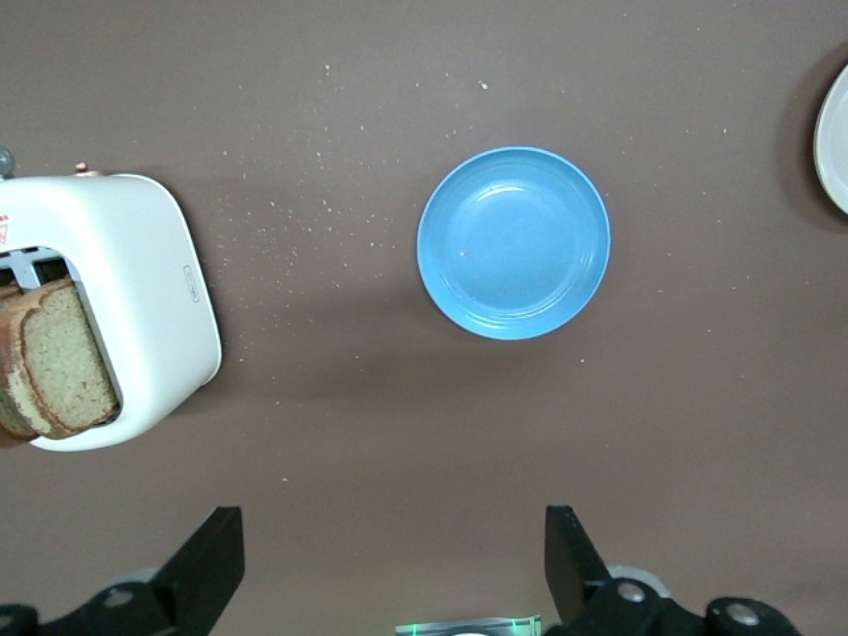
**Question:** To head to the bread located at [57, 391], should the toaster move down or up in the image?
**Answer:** down

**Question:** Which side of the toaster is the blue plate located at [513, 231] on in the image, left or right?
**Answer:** right

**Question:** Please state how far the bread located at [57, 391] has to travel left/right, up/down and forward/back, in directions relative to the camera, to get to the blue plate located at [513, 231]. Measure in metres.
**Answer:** 0.350 m to the right, 0.144 m up, 0.180 m forward

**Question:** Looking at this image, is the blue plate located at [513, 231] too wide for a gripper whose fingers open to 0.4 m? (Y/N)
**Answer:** N

